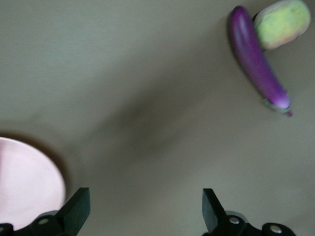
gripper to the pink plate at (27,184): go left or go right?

left

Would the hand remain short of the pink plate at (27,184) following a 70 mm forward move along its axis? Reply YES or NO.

YES

